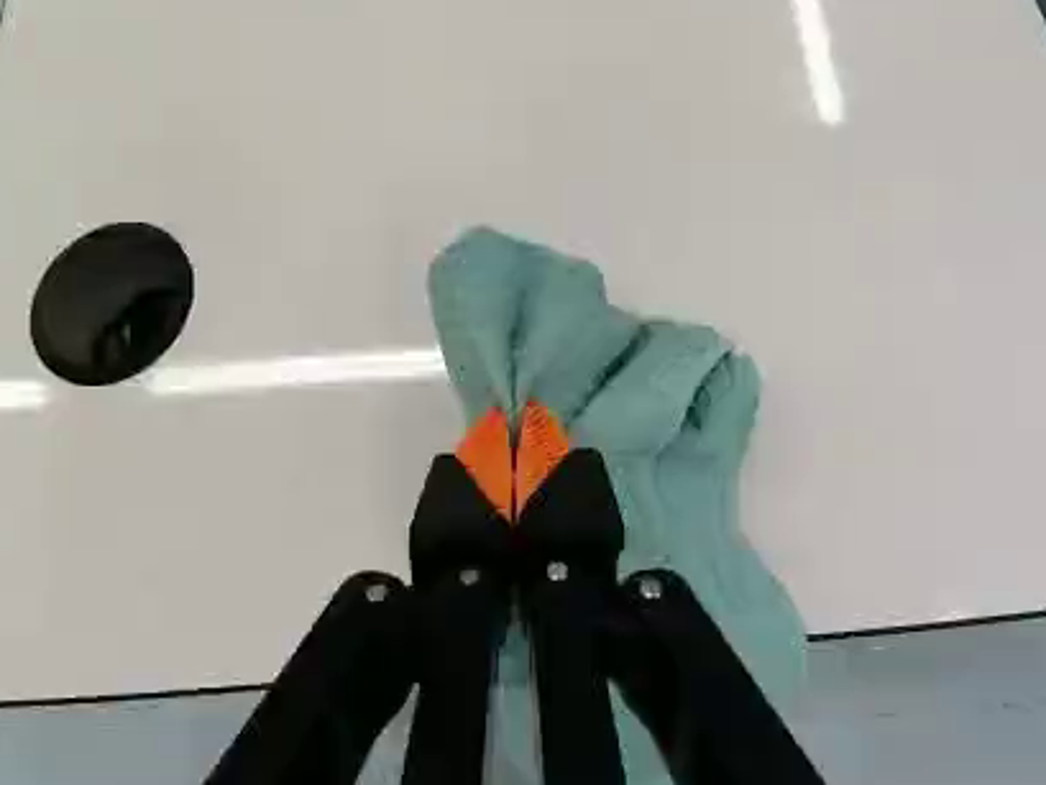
Prompt: how wide is the round black insert at x=113, y=305, more than 19 centimeters?
Response: no

Prompt: Estimate the true distance between the white desk at x=333, y=24 and the green towel at x=679, y=433. (in cm) Answer in a sentence.
Response: Between the white desk at x=333, y=24 and the green towel at x=679, y=433, the distance is 28.7 centimeters.

